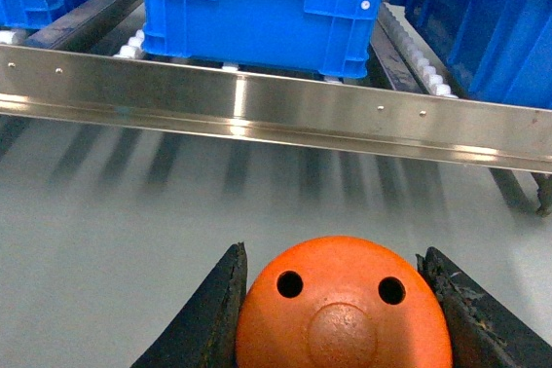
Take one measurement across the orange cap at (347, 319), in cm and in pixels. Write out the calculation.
Physical size ~ 4.2 cm
Edge pixels: (239, 319), (444, 319)
Size in the image = 444 - 239 = 205 px
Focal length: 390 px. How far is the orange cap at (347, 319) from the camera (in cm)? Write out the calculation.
Distance from the camera = focal length * physical size / size in the image = 390 * 4.2 / 205 = 8.0 cm
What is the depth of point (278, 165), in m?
0.94
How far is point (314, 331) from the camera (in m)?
0.07
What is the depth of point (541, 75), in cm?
52.4
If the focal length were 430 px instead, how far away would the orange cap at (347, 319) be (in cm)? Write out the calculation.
Distance from the camera = focal length * physical size / size in the image = 430 * 4.2 / 205 = 8.8 cm
